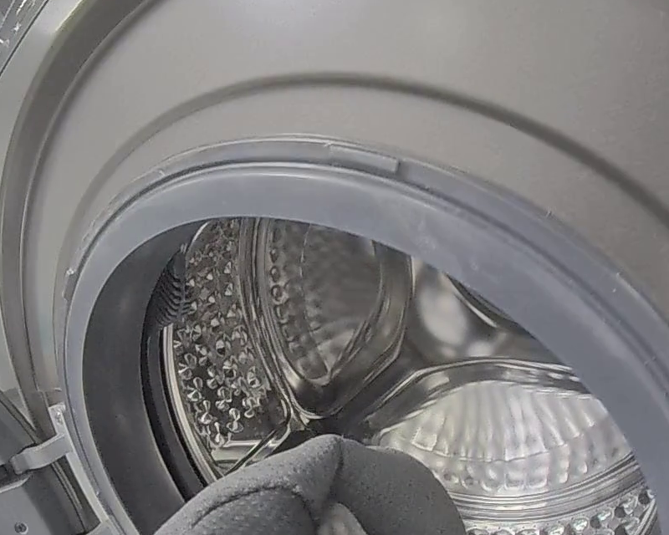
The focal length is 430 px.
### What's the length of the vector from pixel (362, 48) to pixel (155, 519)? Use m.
Roughly 0.301 m

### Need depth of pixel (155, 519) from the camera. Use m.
Roughly 0.254 m

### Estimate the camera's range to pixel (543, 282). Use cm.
Roughly 9.3 cm

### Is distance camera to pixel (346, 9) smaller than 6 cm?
No

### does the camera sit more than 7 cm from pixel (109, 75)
Yes

